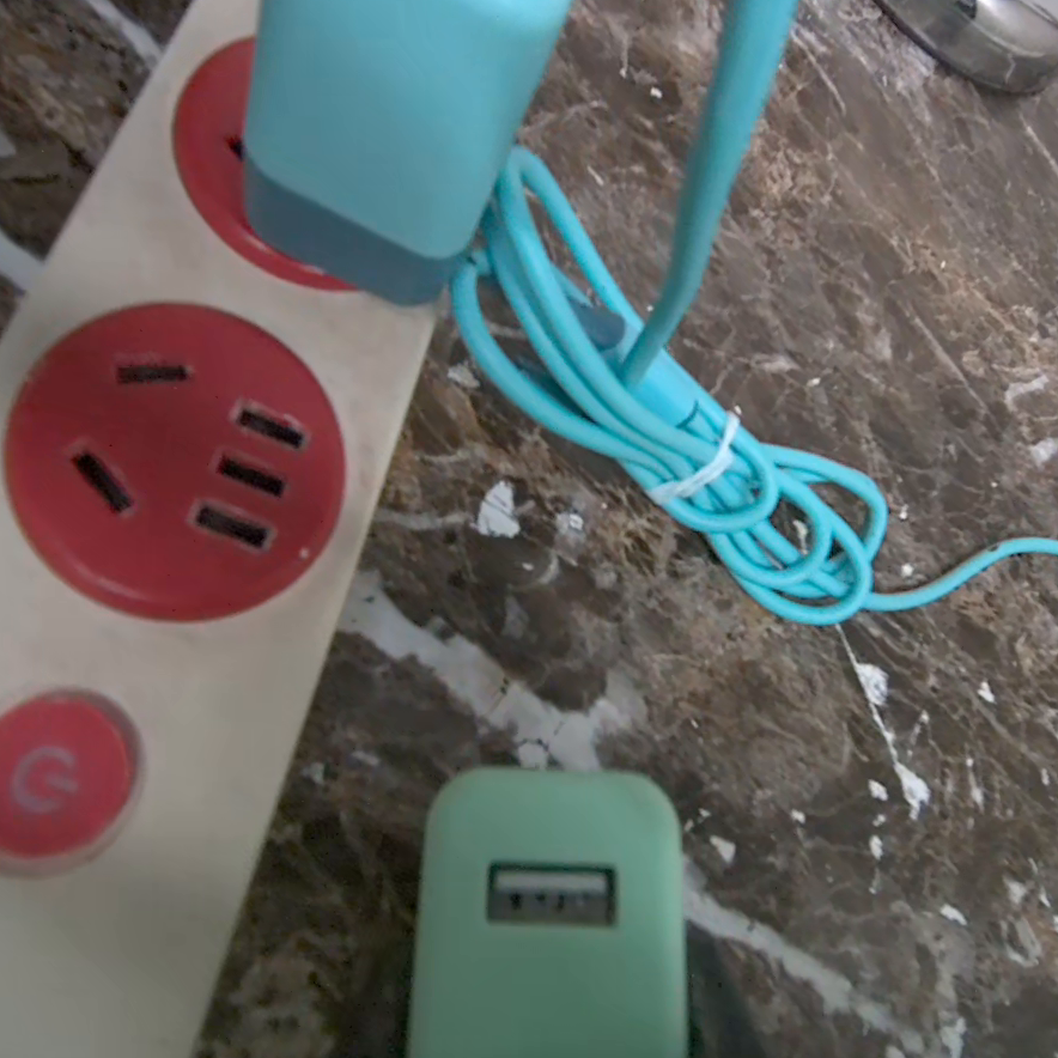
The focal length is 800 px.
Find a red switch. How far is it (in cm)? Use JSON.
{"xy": [43, 782], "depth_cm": 8.1}
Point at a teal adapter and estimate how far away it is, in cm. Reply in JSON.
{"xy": [396, 58], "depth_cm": 7.1}
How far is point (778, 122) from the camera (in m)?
0.209
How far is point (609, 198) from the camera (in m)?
0.176
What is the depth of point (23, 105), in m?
0.126
